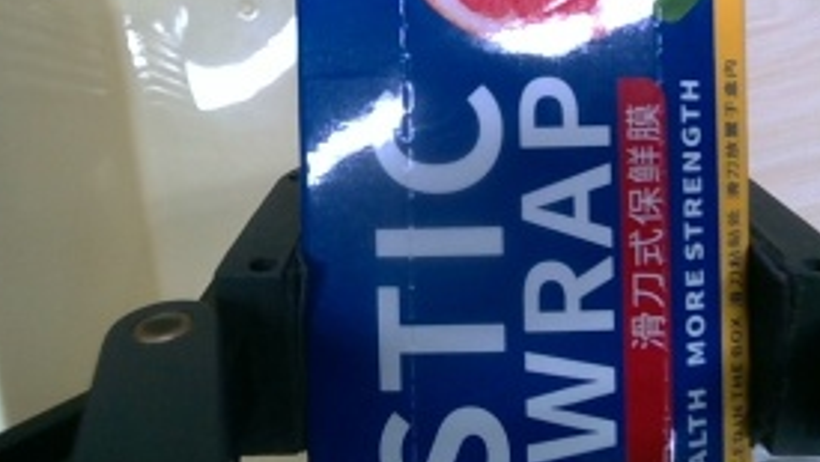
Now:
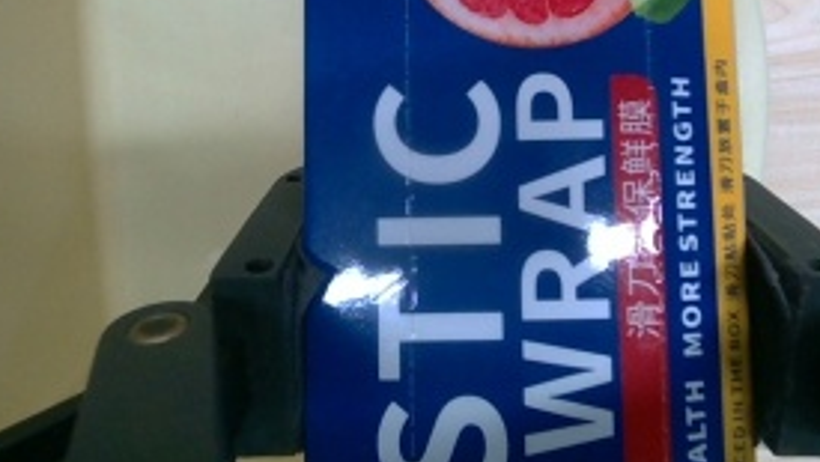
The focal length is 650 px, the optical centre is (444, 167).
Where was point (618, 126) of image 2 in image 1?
moved
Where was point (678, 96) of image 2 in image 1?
moved
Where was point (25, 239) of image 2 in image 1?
[109, 254]
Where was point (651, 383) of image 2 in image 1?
moved
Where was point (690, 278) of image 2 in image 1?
moved
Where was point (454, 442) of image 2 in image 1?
moved
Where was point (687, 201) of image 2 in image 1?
moved
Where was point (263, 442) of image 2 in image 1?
on the gripper
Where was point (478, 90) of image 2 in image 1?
moved
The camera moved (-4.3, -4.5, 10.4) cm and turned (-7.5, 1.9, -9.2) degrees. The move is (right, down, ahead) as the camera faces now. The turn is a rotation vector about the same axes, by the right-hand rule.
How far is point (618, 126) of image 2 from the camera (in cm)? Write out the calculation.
Match in image 1: it moved, so can't triangulate
Estimated depth ≈ 7.9 cm
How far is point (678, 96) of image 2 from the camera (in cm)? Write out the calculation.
Match in image 1: it moved, so can't triangulate
Estimated depth ≈ 8.0 cm
